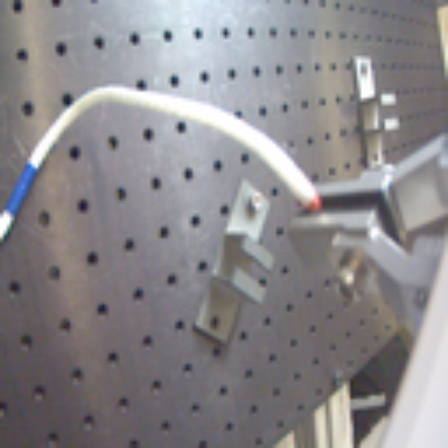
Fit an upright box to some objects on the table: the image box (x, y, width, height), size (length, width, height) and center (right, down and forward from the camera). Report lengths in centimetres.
metal bracket: [196, 182, 77, 161], [8.8, 3.2, 2.9], [1.3, 2.2, 26.1] cm

